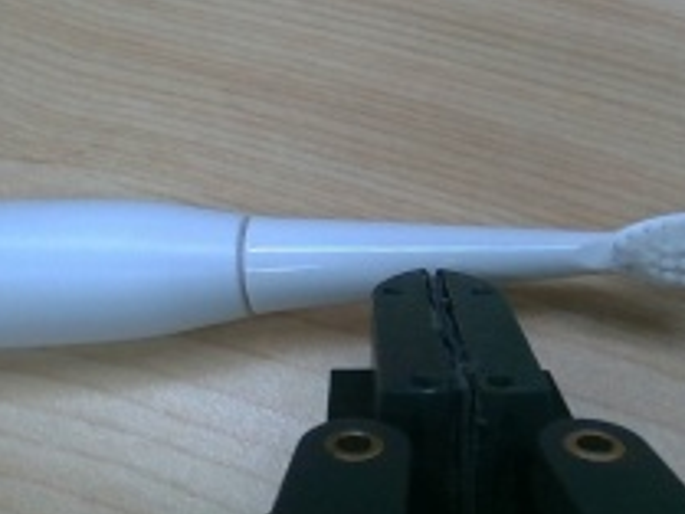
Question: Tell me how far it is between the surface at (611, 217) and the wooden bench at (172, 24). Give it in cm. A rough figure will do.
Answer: Close to 10 centimetres.

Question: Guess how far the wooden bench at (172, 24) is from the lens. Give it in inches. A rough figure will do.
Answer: About 6 inches from the camera.

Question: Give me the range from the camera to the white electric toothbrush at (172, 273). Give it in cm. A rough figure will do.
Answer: Its depth is about 12 centimetres.

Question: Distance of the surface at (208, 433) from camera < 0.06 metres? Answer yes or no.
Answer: No

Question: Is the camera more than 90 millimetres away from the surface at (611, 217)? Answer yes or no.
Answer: Yes

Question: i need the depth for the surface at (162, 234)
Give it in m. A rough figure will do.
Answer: About 0.12 metres from the camera.

